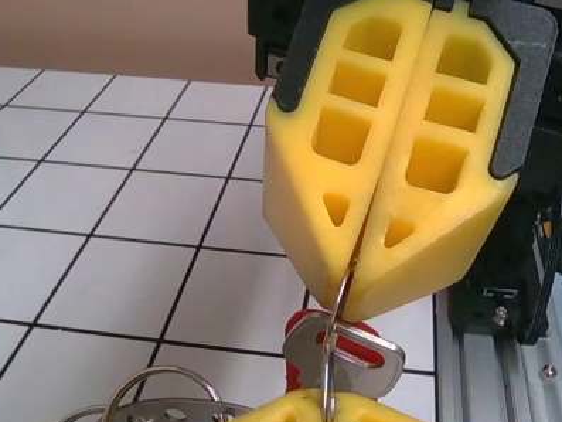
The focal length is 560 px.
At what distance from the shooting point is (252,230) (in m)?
0.50

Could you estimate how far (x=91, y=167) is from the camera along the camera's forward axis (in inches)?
22.84

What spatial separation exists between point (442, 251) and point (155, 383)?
32.3 cm

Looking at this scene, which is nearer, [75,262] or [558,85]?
[558,85]

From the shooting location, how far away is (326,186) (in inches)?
4.10

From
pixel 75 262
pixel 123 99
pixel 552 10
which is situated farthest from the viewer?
pixel 123 99

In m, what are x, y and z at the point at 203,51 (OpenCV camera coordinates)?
(-0.103, -0.213, 0.759)

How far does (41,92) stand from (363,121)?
0.68 m

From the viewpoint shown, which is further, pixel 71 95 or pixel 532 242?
pixel 71 95

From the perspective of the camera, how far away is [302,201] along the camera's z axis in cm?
10.4

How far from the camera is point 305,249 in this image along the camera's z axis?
0.11 m

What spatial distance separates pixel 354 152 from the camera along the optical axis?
113mm

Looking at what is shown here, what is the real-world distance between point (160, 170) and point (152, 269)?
0.14 metres

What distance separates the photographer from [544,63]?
111 millimetres

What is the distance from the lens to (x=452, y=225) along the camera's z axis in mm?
101

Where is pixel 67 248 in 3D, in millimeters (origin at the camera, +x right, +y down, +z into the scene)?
(-183, 32, 491)

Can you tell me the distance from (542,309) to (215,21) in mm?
539

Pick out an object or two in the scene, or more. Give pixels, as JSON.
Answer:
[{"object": "keyring", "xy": [167, 421]}]
